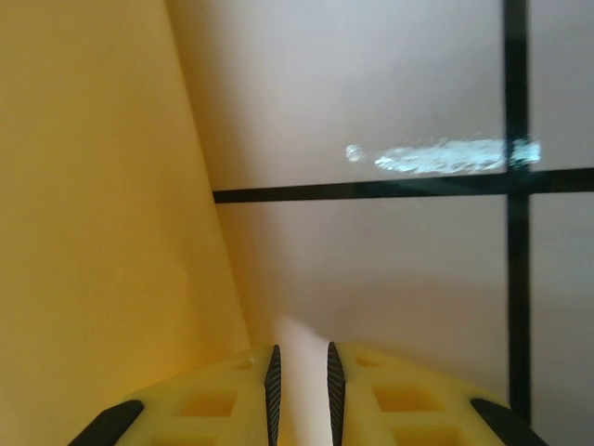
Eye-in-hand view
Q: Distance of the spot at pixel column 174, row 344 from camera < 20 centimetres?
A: yes
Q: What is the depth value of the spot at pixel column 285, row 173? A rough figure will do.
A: 9 centimetres, roughly.
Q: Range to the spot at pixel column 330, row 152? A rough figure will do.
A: 9 centimetres from the camera.
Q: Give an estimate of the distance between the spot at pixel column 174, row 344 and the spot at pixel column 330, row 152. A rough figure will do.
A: About 6 centimetres.
